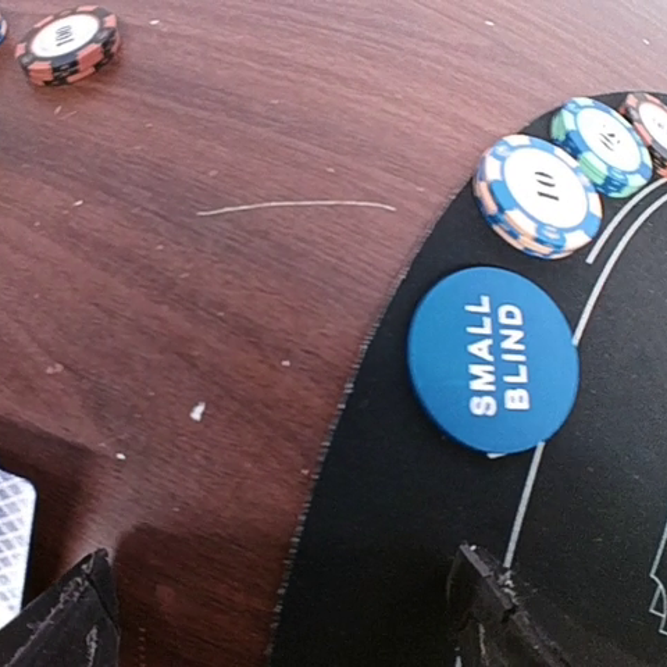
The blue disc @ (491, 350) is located 3 in from the end effector's fingertips.
